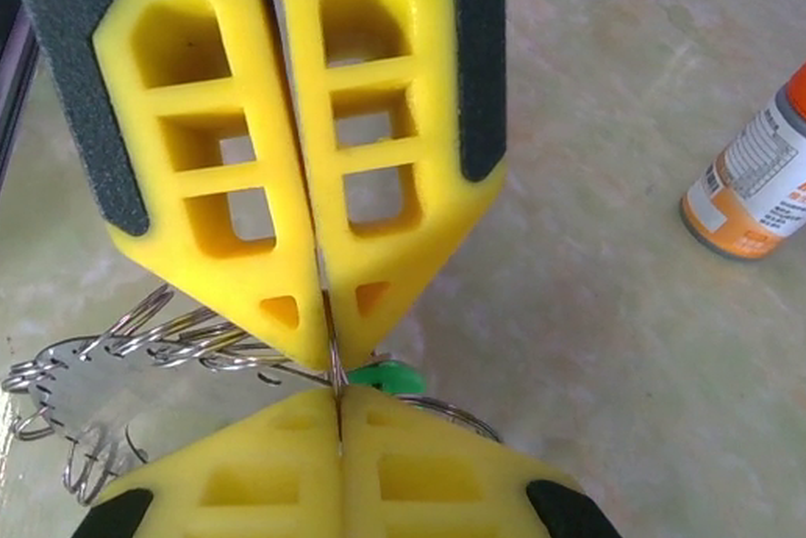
Distance of the orange-capped bottle from the gripper fingertips? In cm, please. Just the number. Answer: 30.0
